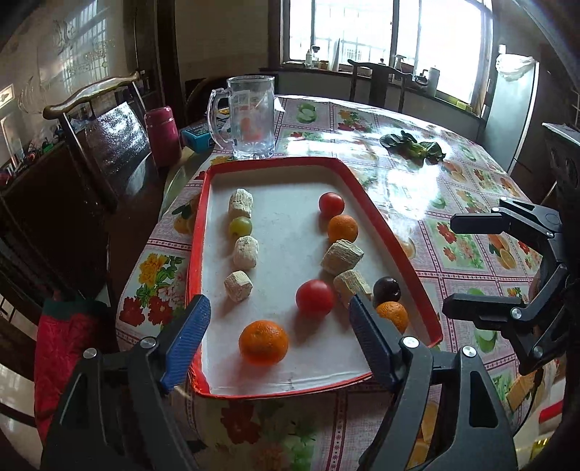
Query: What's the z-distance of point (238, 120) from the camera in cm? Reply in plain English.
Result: From the viewpoint of this photo, point (238, 120) is 33.4 cm away.
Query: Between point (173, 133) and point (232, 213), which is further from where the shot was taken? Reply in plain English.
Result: When point (232, 213) and point (173, 133) are compared by camera distance, the farther is point (173, 133).
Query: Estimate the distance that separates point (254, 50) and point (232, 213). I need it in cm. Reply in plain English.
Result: As the crow flies, point (254, 50) to point (232, 213) is 169.8 cm.
